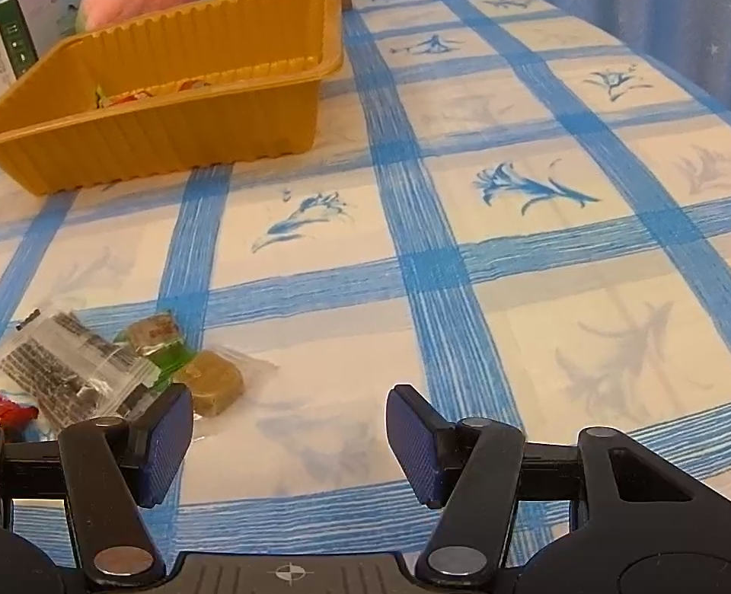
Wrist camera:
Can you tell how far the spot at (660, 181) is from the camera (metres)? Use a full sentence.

The estimated depth of the spot at (660, 181) from the camera is 0.280 m.

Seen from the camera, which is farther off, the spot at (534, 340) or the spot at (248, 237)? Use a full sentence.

Seen from the camera, of the spot at (534, 340) and the spot at (248, 237) the further one is the spot at (248, 237).

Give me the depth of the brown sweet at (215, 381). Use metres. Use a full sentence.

The picture puts the brown sweet at (215, 381) at a depth of 0.207 m.

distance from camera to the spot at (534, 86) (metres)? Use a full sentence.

The camera's distance to the spot at (534, 86) comes out to 0.383 m.

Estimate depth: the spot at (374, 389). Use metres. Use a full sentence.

The distance from the camera to the spot at (374, 389) is 0.210 m.

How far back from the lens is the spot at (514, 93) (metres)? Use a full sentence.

The range from the camera to the spot at (514, 93) is 0.376 m.

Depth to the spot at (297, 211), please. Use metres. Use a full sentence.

Relative to the camera, the spot at (297, 211) sits at a depth of 0.307 m.

